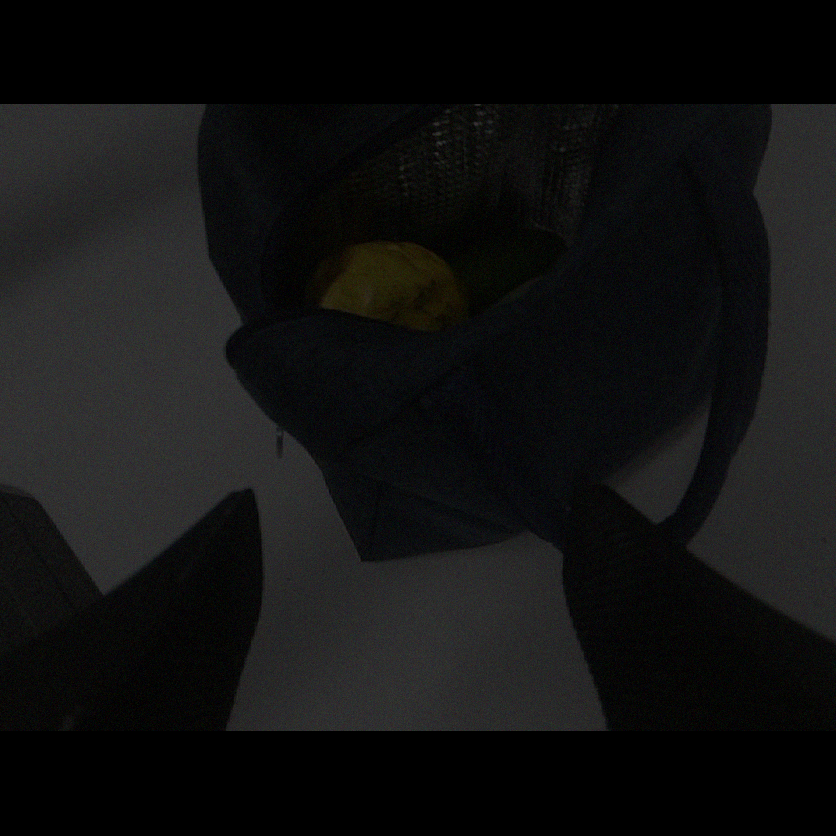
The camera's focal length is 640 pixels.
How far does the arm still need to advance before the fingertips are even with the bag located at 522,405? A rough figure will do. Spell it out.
seventy-three millimetres

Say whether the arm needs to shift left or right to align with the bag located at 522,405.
right

